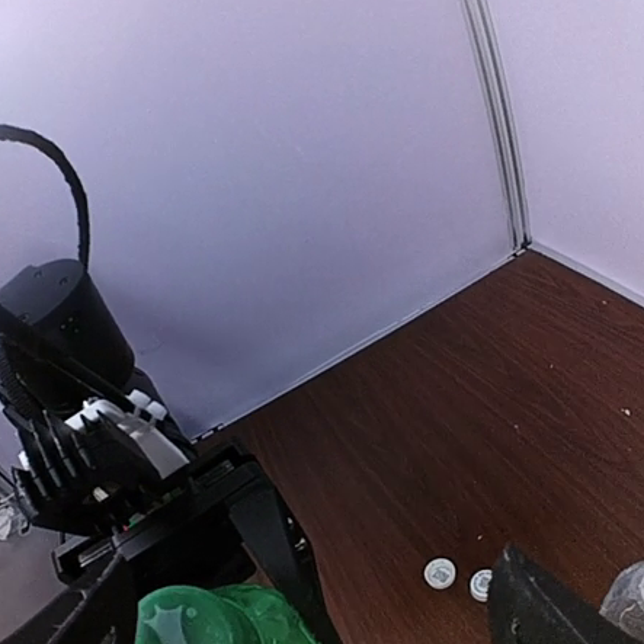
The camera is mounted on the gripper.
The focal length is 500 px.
1. How far am I from the white cap located at (441, 570), measured at the fingertips?
[1] 42.6cm
[2] 20.1cm
[3] 9.5cm
[4] 4.5cm
[1] 42.6cm
2. How far do I shift left or right to line up with the green bottle?
1.5cm left.
3. Where does the green bottle lie vertically with respect to the gripper's line of approach, according to the wrist camera?
1.6cm down.
